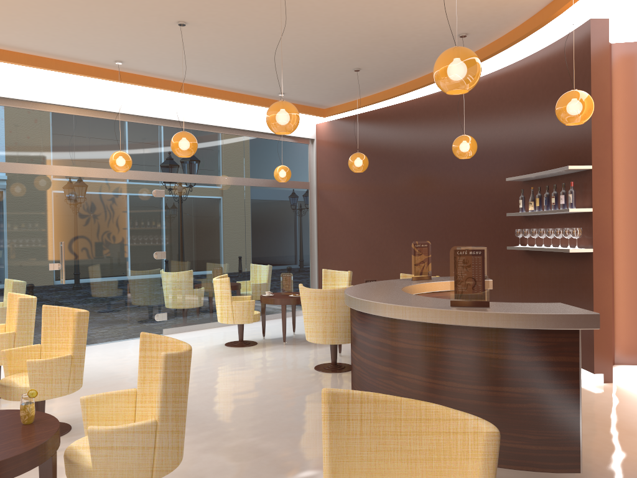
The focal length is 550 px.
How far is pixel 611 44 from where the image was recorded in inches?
256

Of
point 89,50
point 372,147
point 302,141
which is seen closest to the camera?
point 89,50

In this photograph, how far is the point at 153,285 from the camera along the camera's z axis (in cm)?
885

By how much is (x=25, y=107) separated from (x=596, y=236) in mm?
7402

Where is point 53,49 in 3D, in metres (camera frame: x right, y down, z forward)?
(-3.36, -2.40, 7.00)

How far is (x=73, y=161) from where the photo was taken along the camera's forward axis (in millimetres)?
8039

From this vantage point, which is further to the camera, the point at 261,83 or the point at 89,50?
the point at 261,83

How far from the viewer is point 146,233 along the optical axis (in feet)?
28.8

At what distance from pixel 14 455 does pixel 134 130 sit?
274 inches

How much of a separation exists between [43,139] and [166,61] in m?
2.08

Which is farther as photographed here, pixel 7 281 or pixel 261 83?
pixel 261 83

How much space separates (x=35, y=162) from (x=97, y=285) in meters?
1.96

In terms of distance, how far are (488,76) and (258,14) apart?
3479 mm

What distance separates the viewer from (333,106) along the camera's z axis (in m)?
10.4

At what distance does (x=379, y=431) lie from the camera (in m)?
2.10

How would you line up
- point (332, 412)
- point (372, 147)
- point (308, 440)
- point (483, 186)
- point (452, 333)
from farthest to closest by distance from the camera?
point (372, 147) > point (483, 186) > point (308, 440) > point (452, 333) > point (332, 412)

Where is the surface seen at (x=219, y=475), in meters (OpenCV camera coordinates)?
(-0.67, 1.59, 3.70)

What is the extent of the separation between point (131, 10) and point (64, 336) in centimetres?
342

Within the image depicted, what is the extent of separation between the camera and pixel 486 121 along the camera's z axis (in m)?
7.75

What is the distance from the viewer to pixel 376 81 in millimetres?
8708

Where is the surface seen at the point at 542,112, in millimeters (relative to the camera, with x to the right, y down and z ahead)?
(2714, -1532, 6675)

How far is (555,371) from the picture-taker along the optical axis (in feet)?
11.3

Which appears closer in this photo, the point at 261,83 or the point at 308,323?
the point at 308,323
